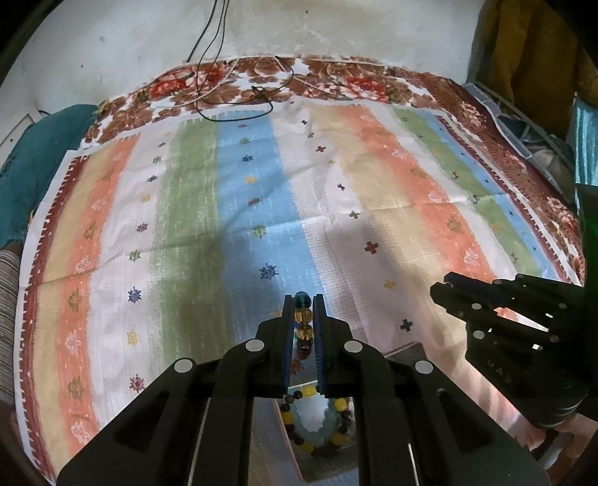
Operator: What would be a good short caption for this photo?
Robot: Gripper holding beads over a striped cloth
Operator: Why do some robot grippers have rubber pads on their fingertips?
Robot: For better grip
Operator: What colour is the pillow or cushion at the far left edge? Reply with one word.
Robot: Teal
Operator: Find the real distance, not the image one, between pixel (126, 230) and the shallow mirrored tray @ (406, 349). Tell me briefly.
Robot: 0.431 metres
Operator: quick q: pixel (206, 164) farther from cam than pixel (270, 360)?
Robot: Yes
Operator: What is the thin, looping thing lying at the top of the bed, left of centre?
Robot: It is a black cable or cord.
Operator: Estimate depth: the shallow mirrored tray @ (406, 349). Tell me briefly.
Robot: Roughly 0.232 metres from the viewpoint.
